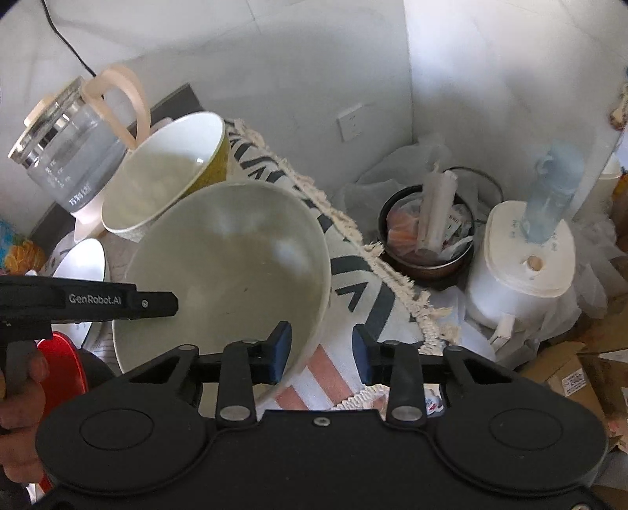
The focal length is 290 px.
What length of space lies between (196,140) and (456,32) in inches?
24.26

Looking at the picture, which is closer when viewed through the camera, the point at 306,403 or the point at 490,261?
the point at 306,403

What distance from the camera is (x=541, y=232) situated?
15.84 inches

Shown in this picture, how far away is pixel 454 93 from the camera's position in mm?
616

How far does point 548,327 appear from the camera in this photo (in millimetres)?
494

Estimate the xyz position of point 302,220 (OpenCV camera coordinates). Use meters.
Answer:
(-0.010, -0.021, 0.159)

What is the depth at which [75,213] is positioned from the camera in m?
0.296

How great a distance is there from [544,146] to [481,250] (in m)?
0.314

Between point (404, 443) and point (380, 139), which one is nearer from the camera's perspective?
point (404, 443)

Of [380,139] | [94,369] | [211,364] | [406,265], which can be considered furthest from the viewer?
[380,139]

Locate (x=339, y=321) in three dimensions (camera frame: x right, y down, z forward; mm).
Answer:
(12, 43, 198)

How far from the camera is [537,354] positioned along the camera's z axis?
1.697 ft

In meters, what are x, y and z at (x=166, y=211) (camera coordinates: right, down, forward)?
(-0.112, -0.034, 0.187)

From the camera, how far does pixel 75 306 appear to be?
0.094 meters

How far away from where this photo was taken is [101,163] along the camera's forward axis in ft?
0.909

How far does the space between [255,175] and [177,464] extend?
281mm

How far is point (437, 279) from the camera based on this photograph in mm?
618

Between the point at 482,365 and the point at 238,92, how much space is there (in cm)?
59.0

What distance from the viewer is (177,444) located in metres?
0.042

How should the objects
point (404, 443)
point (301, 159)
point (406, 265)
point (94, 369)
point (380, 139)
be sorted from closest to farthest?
1. point (404, 443)
2. point (94, 369)
3. point (406, 265)
4. point (301, 159)
5. point (380, 139)

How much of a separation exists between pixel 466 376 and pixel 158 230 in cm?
20.4

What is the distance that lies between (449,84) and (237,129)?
578 mm

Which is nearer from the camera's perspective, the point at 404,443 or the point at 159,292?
the point at 404,443
